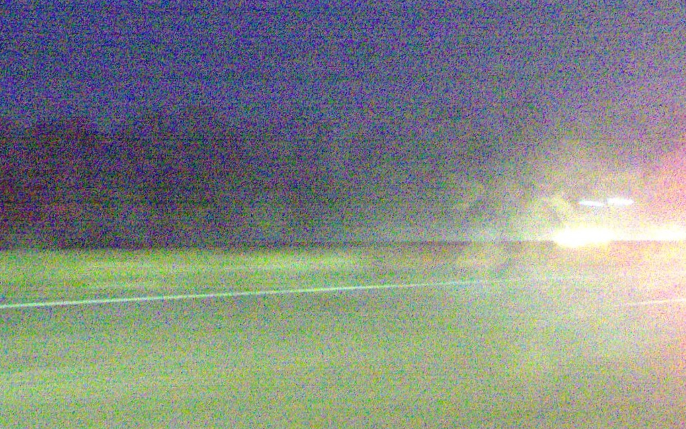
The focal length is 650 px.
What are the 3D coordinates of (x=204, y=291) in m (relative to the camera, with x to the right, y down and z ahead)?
(-2.47, 1.32, 11.47)

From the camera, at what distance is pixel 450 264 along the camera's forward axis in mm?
15972

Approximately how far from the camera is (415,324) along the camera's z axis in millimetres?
8722

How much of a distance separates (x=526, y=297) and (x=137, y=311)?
6.56m

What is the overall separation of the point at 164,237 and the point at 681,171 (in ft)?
66.5

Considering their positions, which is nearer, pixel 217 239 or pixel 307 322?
pixel 307 322

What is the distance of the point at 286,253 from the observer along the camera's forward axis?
44.4ft

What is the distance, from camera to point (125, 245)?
11.8 metres

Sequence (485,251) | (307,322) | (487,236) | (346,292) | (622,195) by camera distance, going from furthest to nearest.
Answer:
(622,195)
(487,236)
(485,251)
(346,292)
(307,322)

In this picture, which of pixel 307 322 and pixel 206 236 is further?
pixel 206 236

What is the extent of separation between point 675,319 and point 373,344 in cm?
506

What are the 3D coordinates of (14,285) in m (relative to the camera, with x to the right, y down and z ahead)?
(-5.41, 1.12, 10.62)

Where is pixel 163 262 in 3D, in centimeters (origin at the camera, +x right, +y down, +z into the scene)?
(-336, 86, 1209)

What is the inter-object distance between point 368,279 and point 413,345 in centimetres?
653

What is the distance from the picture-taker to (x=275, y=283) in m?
12.5

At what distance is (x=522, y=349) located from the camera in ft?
23.8

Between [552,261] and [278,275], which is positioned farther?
[552,261]

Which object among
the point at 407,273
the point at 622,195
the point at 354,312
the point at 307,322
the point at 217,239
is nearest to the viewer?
the point at 307,322

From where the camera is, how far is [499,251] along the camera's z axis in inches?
671

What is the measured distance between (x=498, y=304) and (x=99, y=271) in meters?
6.88

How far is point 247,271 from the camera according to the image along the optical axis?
12.9 meters

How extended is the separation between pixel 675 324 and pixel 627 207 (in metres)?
35.0

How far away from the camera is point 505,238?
21.2m
